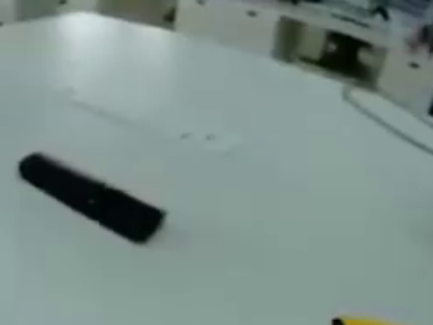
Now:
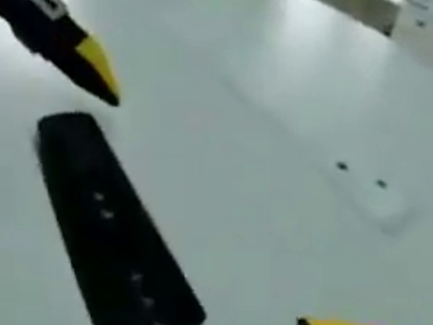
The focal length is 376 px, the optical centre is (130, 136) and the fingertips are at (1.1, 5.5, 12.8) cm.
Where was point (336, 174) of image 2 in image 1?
[182, 139]
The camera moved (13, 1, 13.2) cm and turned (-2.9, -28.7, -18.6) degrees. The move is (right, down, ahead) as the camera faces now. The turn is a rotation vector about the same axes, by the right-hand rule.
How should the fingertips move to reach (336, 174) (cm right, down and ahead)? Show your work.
Same point in image 1: (182, 139)
Lens distortion: too large to triangulate
Depth by eye ≈ 24.0 cm
Right of the camera ≈ 14.8 cm
Down from the camera ≈ 2.7 cm
From the fingertips = (right, down, depth) − fingertips = (14.8, 2.7, 24.0) − (1.1, 5.5, 12.8) = (13.7, -2.8, 11.2) cm
Would closing now pinch that exact spot? no
